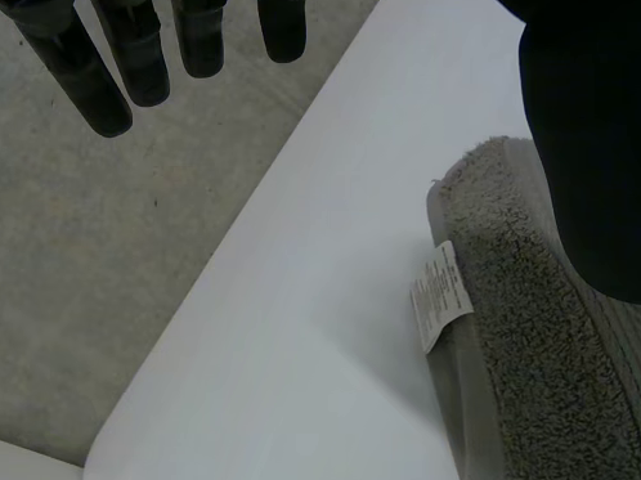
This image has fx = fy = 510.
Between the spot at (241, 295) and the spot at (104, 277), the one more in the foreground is the spot at (241, 295).
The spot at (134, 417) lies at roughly 58.4 cm from the camera.
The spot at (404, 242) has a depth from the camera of 34.2 cm.
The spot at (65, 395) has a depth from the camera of 64.0 cm.
